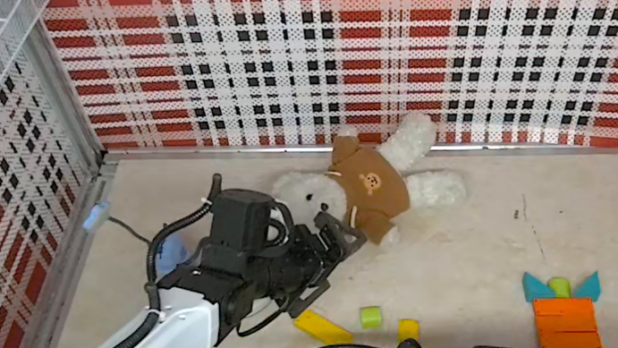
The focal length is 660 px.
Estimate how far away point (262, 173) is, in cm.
121.3
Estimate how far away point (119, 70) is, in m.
1.138
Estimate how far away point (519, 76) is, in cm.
118.1
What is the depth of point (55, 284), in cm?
111.1
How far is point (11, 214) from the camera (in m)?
1.016
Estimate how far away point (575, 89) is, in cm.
120.0
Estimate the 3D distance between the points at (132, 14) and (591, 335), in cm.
87.2
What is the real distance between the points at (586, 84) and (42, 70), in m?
0.938
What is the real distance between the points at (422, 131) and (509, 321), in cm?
35.5
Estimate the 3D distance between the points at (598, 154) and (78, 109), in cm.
97.1
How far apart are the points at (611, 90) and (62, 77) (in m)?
0.969
